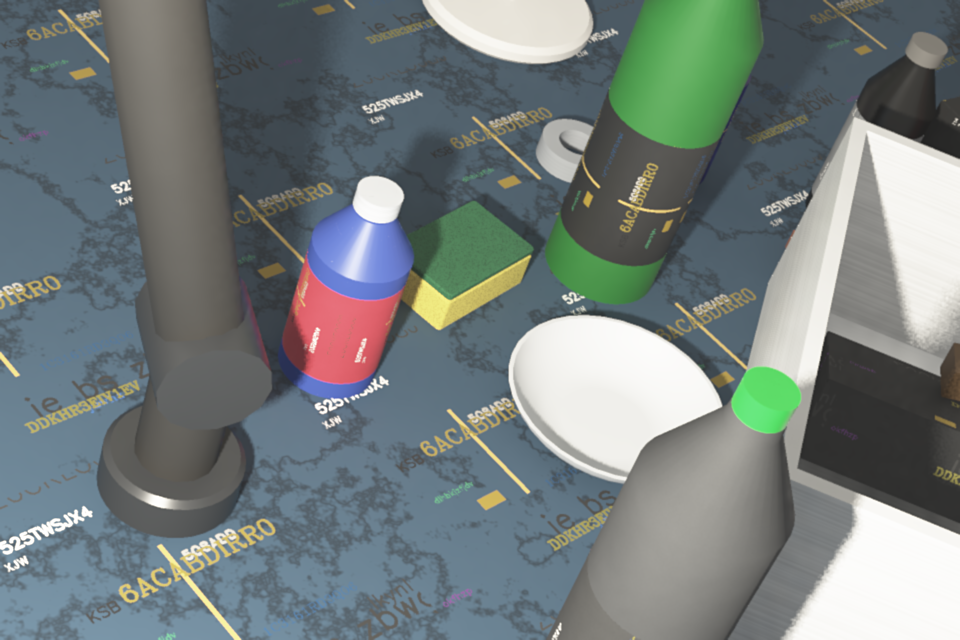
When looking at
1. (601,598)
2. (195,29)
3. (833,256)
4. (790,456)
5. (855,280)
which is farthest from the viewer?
(855,280)

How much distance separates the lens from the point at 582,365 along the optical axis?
134.5 centimetres

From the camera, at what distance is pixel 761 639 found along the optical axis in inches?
45.81

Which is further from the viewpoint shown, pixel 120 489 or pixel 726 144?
pixel 726 144

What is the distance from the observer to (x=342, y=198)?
55.85 inches

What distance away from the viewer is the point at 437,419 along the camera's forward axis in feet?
4.188

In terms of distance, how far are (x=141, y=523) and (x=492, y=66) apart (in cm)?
62.3

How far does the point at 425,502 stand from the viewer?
1.219 metres

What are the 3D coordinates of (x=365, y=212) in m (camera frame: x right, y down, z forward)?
(-0.072, -0.068, 1.178)

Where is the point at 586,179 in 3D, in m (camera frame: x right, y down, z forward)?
(0.078, -0.103, 1.368)

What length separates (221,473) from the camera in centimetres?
114.1

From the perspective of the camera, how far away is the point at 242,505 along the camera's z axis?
117.4 centimetres

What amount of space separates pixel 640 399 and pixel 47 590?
0.459 m

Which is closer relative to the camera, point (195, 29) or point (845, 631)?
point (195, 29)

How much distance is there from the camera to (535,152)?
1530mm

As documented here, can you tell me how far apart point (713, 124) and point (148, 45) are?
531 millimetres

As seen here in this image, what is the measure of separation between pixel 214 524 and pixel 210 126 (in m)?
0.303

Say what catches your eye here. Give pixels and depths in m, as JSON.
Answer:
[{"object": "sponge", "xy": [462, 264], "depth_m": 1.345}, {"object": "bottle", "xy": [348, 294], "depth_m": 1.198}]
